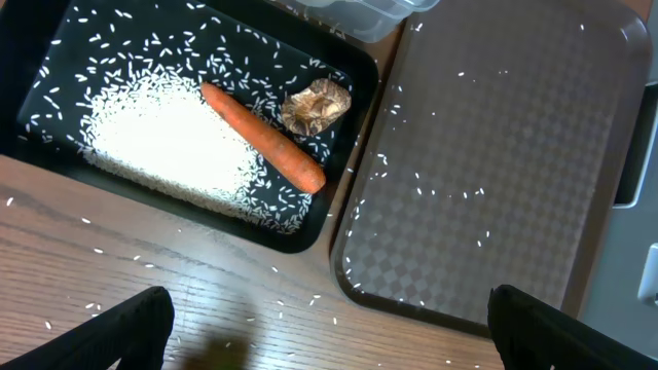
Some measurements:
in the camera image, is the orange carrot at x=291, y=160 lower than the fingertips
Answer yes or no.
No
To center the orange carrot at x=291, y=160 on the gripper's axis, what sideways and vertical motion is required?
Left by 0.034 metres / down by 0.036 metres
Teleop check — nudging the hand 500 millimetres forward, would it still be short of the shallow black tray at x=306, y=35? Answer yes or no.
No
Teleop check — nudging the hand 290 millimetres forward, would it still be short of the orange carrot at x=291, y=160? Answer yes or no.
No
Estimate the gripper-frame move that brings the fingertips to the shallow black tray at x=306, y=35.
Left by 0.022 metres / up by 0.062 metres / forward by 0.259 metres
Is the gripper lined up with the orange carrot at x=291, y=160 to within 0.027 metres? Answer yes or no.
No
